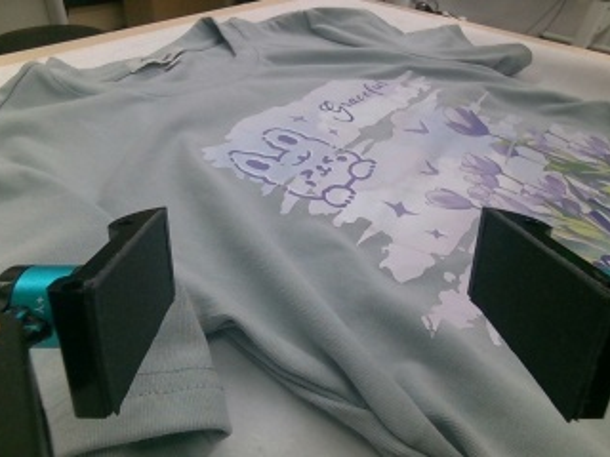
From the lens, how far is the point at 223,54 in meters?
0.347

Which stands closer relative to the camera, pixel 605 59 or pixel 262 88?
pixel 262 88

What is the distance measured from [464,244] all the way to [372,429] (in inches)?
3.88

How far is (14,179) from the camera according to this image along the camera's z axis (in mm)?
184

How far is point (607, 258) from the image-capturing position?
19.3 centimetres

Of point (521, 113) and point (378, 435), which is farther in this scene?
point (521, 113)

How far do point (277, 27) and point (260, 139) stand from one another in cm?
21.9

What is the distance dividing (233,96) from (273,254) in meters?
0.156

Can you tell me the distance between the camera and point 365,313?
0.515ft

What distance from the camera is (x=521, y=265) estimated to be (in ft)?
0.298

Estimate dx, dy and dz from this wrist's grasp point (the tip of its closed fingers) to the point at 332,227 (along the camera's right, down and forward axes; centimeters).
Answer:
(0.8, -0.8, 7.7)

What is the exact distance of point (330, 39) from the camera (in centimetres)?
40.1

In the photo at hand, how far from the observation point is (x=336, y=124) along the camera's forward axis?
26.8cm

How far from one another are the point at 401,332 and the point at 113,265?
4.27 inches

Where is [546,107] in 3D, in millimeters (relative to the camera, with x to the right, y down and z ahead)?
(178, -90, 313)

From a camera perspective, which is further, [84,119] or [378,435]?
[84,119]

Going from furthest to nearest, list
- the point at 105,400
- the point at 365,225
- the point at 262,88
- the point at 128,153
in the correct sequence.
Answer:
the point at 262,88, the point at 128,153, the point at 365,225, the point at 105,400

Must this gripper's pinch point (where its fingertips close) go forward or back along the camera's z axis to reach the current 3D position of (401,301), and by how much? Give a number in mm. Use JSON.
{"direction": "forward", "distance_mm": 47}

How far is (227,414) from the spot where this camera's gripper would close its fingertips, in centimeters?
5.6

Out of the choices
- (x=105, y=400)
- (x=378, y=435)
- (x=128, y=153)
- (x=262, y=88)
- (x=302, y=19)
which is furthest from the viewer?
(x=302, y=19)

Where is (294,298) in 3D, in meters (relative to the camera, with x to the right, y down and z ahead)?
(-0.004, 0.026, 0.155)

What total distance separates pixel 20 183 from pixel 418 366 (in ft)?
0.615

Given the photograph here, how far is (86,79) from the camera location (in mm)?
278

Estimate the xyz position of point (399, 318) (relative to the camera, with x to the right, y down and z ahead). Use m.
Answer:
(0.035, 0.034, 0.155)

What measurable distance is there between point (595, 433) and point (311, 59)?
1.028 ft

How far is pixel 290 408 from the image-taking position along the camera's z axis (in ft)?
0.416

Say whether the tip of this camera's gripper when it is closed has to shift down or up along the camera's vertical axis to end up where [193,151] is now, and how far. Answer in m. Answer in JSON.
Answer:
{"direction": "up", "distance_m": 0.050}
